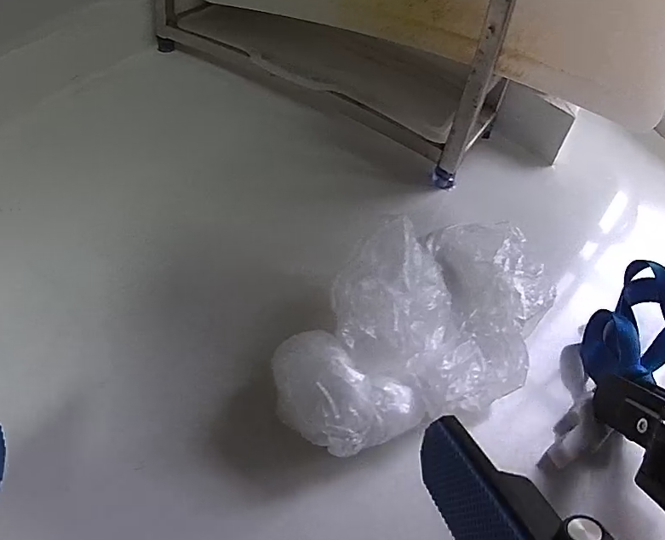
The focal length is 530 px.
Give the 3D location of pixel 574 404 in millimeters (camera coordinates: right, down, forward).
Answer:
(106, 55, 201)

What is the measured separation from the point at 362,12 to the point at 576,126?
0.689ft

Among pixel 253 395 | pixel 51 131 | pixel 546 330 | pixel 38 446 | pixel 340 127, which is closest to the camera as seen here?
pixel 38 446

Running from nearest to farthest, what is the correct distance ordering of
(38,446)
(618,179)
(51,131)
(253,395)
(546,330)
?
(38,446) → (253,395) → (546,330) → (51,131) → (618,179)

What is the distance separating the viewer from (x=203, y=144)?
26.0cm

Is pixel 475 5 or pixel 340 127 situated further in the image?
pixel 340 127

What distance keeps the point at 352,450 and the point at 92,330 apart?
105mm

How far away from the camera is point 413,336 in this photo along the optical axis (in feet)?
0.525

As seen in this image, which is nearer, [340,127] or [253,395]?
[253,395]

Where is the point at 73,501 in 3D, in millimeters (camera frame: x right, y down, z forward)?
(-78, 74, 137)

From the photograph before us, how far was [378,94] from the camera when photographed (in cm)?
27.9

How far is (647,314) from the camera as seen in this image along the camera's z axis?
0.247 meters

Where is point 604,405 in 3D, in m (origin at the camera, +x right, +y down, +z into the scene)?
(0.108, 0.050, 0.178)

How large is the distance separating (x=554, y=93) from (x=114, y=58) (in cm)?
26.3

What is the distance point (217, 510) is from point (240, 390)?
0.044 m

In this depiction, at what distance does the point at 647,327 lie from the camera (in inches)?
9.48

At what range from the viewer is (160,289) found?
19.7cm

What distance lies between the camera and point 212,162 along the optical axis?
252 millimetres

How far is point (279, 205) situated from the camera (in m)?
0.240

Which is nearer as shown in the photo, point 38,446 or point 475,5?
point 38,446

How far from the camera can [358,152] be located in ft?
0.919

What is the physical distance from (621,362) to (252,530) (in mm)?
162

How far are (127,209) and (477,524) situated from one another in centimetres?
19.4
